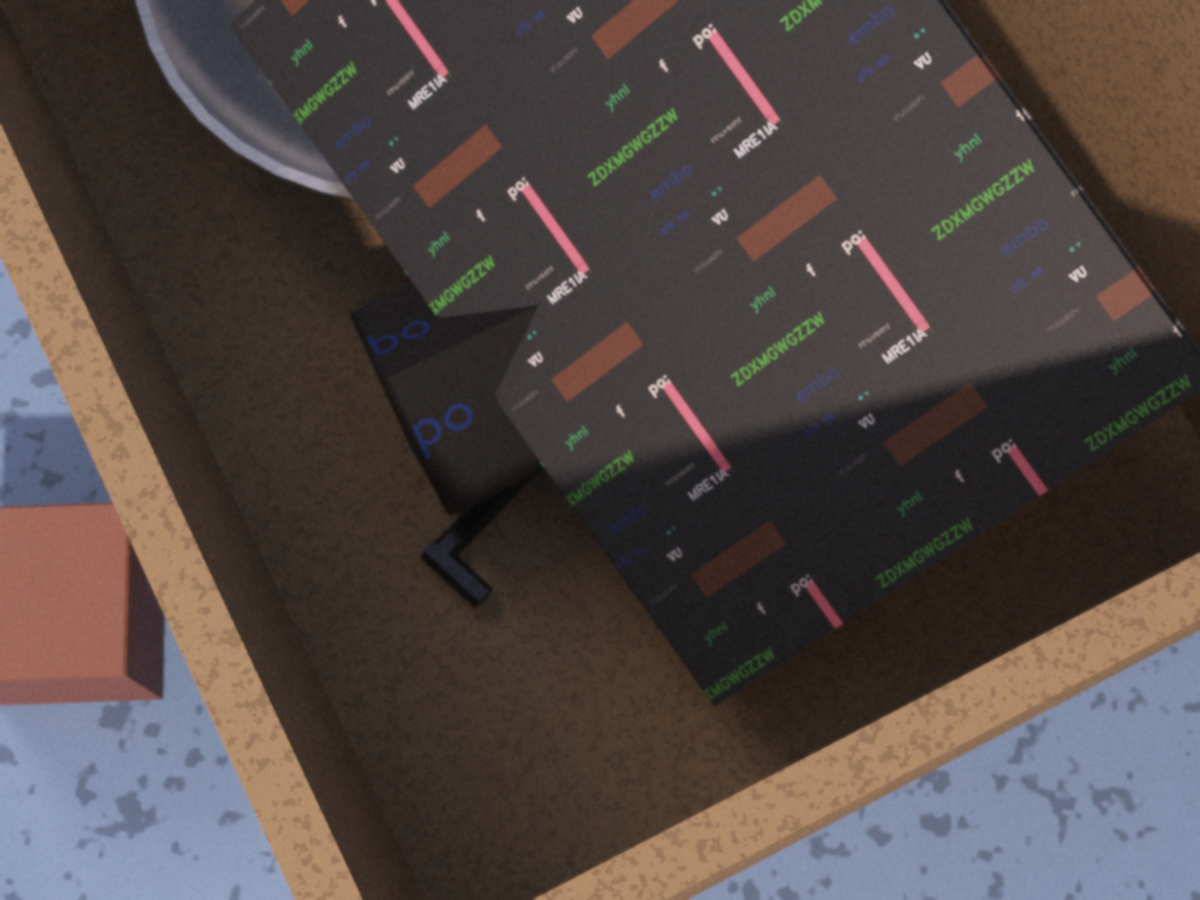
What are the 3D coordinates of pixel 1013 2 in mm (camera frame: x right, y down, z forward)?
(108, -117, 512)

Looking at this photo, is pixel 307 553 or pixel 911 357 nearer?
pixel 911 357

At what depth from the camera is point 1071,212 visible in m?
0.43

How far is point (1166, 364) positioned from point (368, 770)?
22.3 cm

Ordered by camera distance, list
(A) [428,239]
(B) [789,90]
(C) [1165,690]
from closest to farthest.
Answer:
(B) [789,90]
(A) [428,239]
(C) [1165,690]

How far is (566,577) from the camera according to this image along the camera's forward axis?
20.39 inches

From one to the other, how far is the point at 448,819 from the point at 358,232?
0.16 meters

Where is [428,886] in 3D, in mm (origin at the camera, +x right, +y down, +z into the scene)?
(-44, 111, 497)

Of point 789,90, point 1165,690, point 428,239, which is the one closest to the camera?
point 789,90

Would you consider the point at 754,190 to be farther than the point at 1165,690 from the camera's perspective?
No

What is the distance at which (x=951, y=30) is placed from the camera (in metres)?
0.43

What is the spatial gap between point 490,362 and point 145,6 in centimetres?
13.6

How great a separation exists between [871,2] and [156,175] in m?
0.22

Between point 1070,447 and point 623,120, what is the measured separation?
0.13 meters

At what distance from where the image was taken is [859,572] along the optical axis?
0.46 metres

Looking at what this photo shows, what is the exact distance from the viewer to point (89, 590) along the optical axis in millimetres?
476

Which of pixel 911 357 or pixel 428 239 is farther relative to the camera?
pixel 428 239

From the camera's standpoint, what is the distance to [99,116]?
0.55 meters

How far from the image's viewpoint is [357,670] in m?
0.51

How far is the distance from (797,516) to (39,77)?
256 millimetres

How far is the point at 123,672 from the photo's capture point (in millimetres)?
470

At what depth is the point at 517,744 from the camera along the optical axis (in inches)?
19.94

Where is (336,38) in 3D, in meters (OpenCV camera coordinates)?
(-0.065, -0.101, 0.480)
